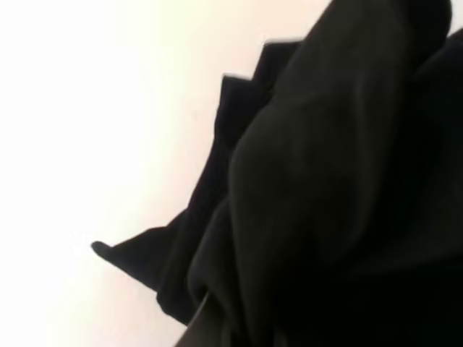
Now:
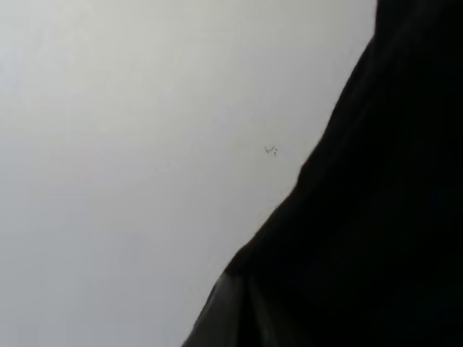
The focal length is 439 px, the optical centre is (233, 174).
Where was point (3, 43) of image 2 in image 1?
out of view
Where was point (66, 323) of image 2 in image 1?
out of view
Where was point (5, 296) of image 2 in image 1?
out of view
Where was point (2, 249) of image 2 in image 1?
out of view
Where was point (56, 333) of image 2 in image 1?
out of view
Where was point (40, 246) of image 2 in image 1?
out of view
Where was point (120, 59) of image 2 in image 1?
out of view
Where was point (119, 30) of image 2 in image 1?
out of view
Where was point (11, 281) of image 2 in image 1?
out of view
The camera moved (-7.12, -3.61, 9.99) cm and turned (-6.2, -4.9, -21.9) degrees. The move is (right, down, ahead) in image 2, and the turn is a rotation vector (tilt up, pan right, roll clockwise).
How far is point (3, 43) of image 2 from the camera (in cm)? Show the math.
In image 1: out of view, so can't triangulate
Depth ~ 21.3 cm
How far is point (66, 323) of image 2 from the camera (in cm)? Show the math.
In image 1: out of view, so can't triangulate
Depth ~ 20.5 cm
